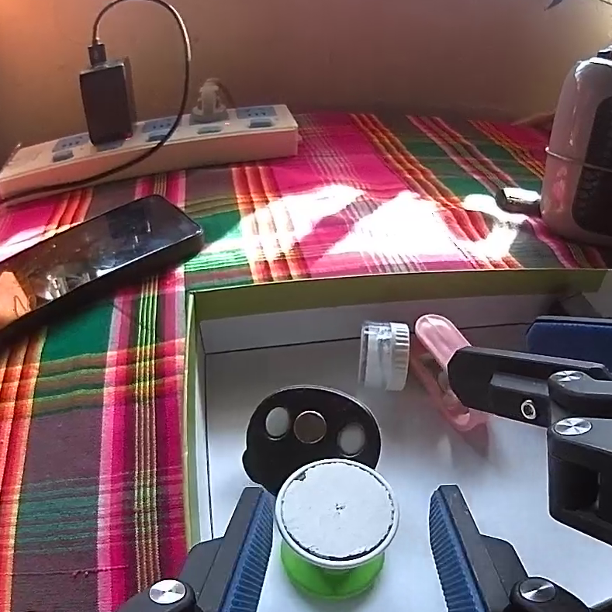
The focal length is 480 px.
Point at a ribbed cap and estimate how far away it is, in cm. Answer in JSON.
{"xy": [385, 355], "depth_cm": 18.2}
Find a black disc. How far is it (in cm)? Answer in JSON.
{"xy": [311, 429], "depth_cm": 15.3}
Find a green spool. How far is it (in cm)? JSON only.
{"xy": [338, 534], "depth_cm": 12.3}
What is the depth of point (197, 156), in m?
0.334
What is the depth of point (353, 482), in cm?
13.4
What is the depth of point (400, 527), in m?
0.160
